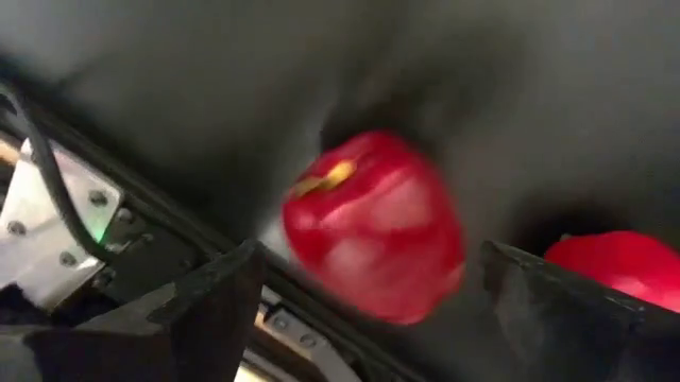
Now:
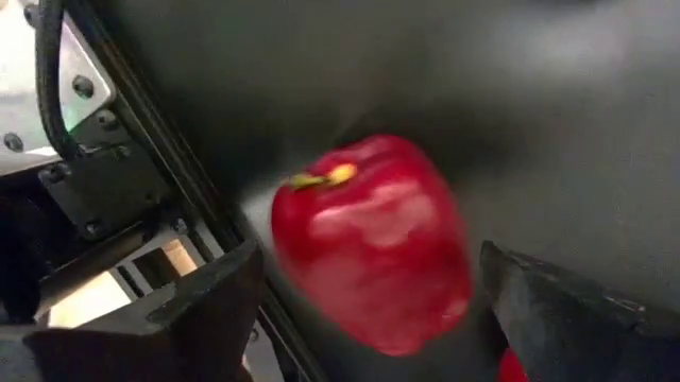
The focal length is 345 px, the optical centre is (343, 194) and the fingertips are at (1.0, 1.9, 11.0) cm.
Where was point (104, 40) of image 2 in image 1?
[99, 154]
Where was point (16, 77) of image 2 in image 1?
[47, 209]
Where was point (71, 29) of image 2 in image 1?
[69, 156]
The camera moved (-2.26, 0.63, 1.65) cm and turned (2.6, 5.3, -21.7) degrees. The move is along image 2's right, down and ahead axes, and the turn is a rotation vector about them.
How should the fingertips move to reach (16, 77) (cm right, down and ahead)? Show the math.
Match in image 1: (47, 209)
Lens distortion: small
Without the rotation = (47, 209) rotated by (-2.6, -5.3, 21.7) degrees = (3, 100)
Shift in y = 100 - 77 = 23 px
Pixels from centre = 100 - 194 = -94 px
Depth = (focal length * move down - pixels from centre * move ahead) / shift = (345 * 0.63 - (-94) * 1.65) / 23 = (217.35 - (-155.1)) / 23 = 372.45 / 23 = 16.2 cm
Right of the camera = (x - centre x) * depth / focal length = (16 - 343) * 16.2 / 345 = -15.4 cm
Down from the camera = (y - centre y) * depth / focal length = (77 - 194) * 16.2 / 345 = -5.5 cm
Offset = (right, down, depth) - fingertips = (-15.4, -5.5, 16.2) - (1.0, 1.9, 11.0) = (-16.4, -7.4, 5.2) cm
Would closing now pinch that exact spot? no
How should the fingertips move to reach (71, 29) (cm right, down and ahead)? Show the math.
Match in image 1: (69, 156)
Lens distortion: small
Without the rotation = (69, 156) rotated by (-2.6, -5.3, 21.7) degrees = (51, 58)
Shift in y = 58 - 29 = 29 px
Pixels from centre = 58 - 194 = -136 px
Depth = (focal length * move down - pixels from centre * move ahead) / shift = (345 * 0.63 - (-136) * 1.65) / 29 = (217.35 - (-224.4)) / 29 = 441.75 / 29 = 15.2 cm
Right of the camera ≈ -12.1 cm
Down from the camera ≈ -7.4 cm
Offset = (right, down, depth) - fingertips = (-12.1, -7.4, 15.2) - (1.0, 1.9, 11.0) = (-13.1, -9.3, 4.2) cm
Would closing now pinch that exact spot? no
